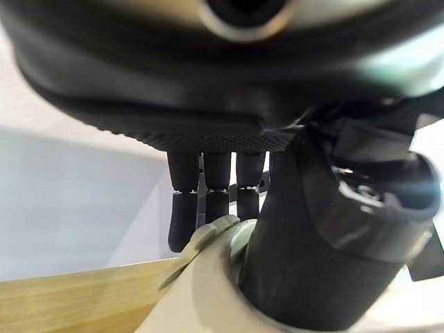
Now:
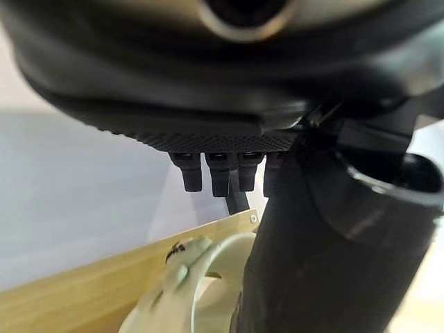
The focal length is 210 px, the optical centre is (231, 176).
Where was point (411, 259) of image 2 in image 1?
on the gripper
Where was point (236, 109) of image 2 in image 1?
on the gripper
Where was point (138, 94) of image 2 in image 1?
on the gripper
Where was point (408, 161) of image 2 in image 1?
on the gripper
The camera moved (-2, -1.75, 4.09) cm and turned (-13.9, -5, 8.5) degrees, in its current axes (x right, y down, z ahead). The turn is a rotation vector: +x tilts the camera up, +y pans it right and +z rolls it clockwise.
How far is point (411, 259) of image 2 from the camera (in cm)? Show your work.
Match in image 1: it moves with the camera, so can't triangulate
Depth by eye: about 5.7 cm
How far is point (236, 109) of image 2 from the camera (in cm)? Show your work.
Match in image 1: it moves with the camera, so can't triangulate
Depth by eye: about 6.0 cm
